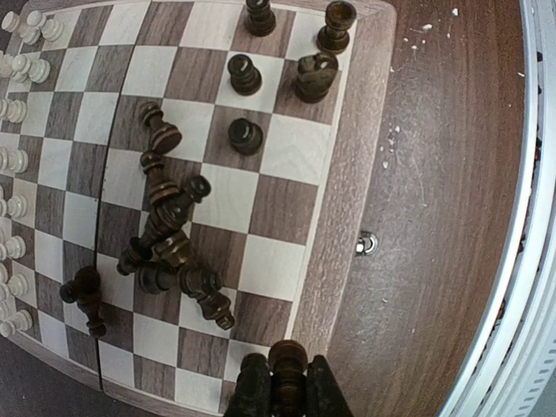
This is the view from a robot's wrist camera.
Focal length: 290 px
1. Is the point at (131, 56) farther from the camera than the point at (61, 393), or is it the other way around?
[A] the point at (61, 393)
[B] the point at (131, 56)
A
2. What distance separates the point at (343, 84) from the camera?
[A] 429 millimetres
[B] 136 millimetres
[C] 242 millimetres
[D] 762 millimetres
B
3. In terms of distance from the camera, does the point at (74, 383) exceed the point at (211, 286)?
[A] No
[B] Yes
B
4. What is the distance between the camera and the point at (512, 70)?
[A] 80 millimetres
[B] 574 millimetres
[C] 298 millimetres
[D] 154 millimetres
D
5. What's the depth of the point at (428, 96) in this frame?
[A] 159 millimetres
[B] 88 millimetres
A
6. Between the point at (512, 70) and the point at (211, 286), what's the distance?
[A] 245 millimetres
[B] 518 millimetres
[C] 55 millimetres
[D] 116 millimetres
A
